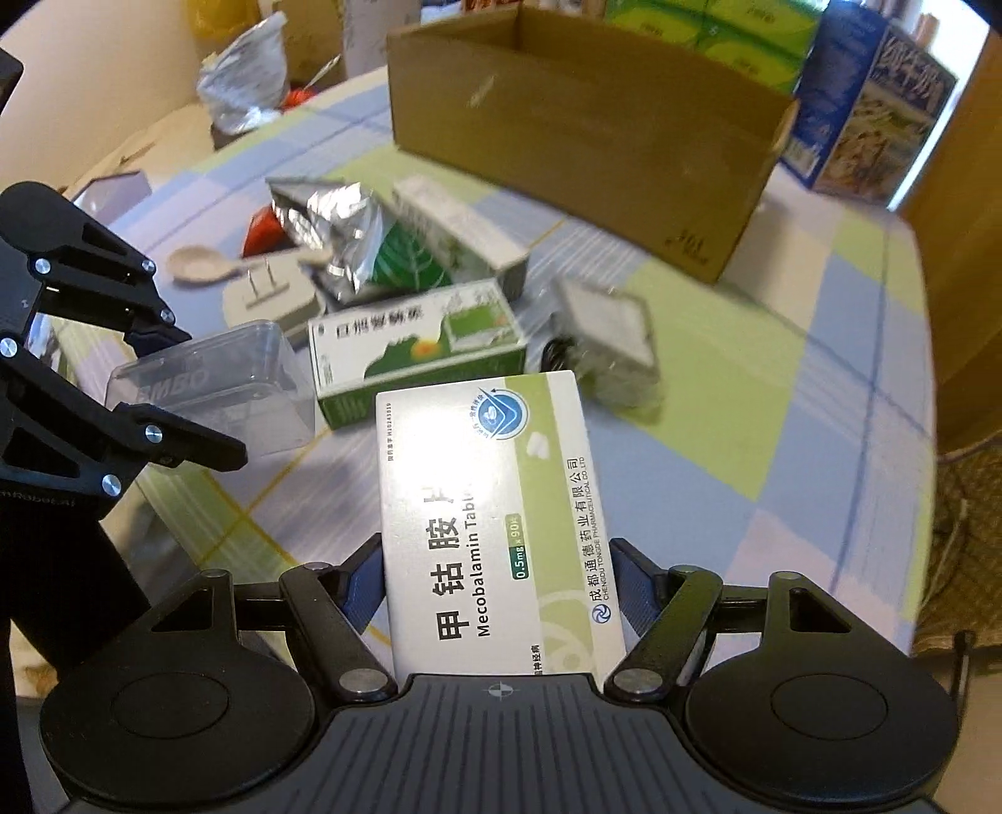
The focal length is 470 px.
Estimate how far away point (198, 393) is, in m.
0.135
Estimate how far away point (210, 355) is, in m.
0.142
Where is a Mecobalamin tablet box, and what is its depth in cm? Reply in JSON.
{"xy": [489, 520], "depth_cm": 11.7}
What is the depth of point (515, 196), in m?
0.363
